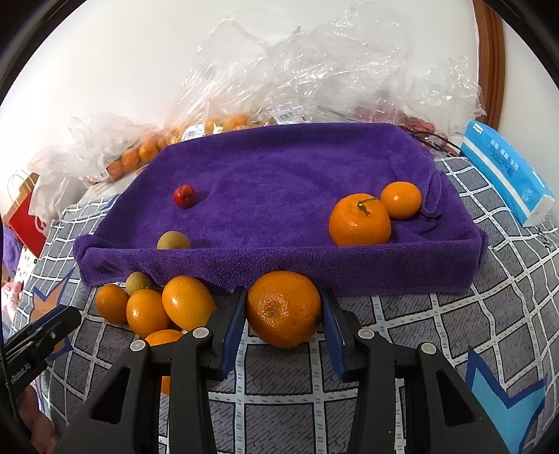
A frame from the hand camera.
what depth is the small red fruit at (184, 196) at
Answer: 19.8 centimeters
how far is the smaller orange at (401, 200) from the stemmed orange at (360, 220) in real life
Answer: 5.4 centimeters
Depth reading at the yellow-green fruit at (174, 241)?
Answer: 14.2 centimeters
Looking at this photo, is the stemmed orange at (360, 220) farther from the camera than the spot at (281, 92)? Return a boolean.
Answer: false
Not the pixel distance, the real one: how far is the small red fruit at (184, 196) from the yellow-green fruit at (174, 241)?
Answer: 7.4 centimeters
